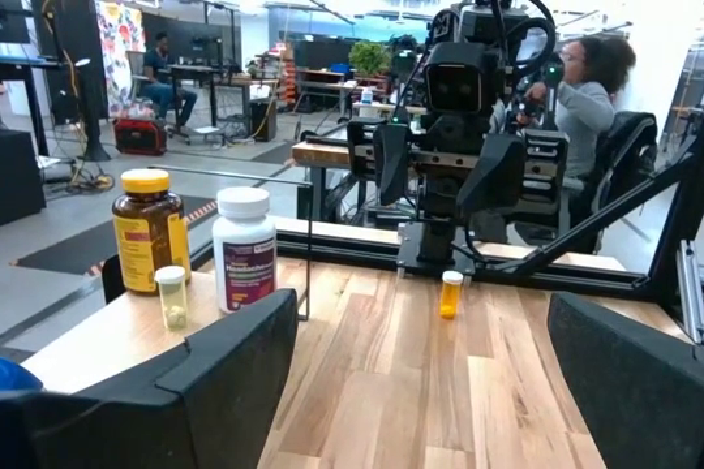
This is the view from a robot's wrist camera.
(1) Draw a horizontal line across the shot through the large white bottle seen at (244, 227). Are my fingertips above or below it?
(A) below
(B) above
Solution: A
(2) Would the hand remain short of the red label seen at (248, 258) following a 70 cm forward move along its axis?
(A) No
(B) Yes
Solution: A
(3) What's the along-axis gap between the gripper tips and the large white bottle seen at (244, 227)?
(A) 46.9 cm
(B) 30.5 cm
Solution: B
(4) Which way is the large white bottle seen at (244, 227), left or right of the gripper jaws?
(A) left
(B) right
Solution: A
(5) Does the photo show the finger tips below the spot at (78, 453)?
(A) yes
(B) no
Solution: B
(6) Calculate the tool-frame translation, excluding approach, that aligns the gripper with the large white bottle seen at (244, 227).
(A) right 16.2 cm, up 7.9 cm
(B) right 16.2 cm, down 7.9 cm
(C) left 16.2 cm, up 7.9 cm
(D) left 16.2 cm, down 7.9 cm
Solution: D
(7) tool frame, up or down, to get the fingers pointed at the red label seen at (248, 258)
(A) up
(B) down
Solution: B
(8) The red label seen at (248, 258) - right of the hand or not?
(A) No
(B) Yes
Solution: A
